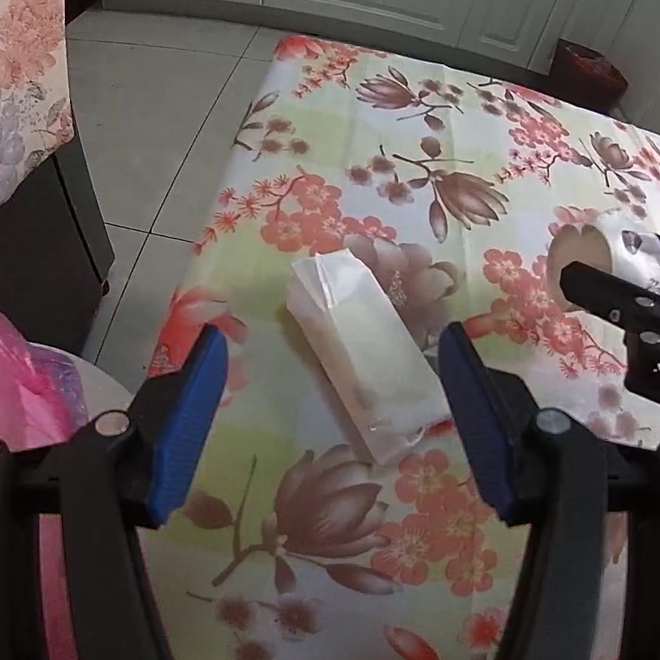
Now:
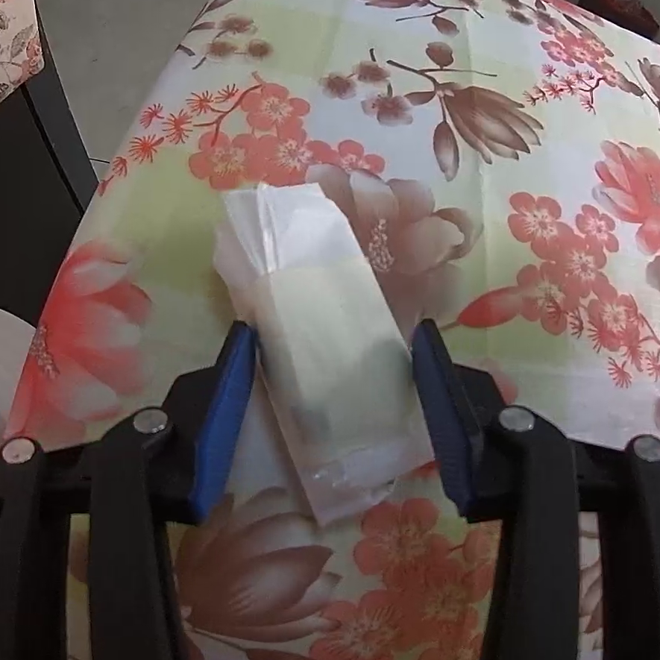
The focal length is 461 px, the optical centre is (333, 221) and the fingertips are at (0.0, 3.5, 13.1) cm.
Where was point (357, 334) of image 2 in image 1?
[389, 343]
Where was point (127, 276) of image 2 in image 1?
[228, 311]
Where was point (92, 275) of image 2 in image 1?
[201, 310]
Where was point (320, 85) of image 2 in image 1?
[346, 175]
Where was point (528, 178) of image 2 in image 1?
[497, 238]
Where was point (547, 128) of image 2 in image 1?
[512, 200]
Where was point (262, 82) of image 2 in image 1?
[305, 173]
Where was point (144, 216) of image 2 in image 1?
[235, 270]
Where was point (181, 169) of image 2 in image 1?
[256, 237]
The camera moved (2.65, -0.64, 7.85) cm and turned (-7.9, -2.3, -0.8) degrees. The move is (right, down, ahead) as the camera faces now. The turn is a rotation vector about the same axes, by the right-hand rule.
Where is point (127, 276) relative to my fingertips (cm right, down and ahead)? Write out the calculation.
Same point in image 1: (228, 311)
Lens distortion: too large to triangulate
Estimated depth ~ 14.4 cm
Right of the camera ~ -7.0 cm
Down from the camera ~ 1.8 cm
From the fingertips = (right, down, depth) - fingertips = (-7.0, 1.8, 14.4) - (0.0, 3.5, 13.1) = (-7.0, -1.7, 1.3) cm
Would the fingertips close on that exact spot? no
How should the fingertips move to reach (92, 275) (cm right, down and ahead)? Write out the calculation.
Same point in image 1: (201, 310)
Lens distortion: too large to triangulate
Estimated depth ~ 14.2 cm
Right of the camera ~ -8.3 cm
Down from the camera ~ 1.9 cm
From the fingertips = (right, down, depth) - fingertips = (-8.3, 1.9, 14.2) - (0.0, 3.5, 13.1) = (-8.3, -1.6, 1.1) cm
Would the fingertips close on that exact spot? no
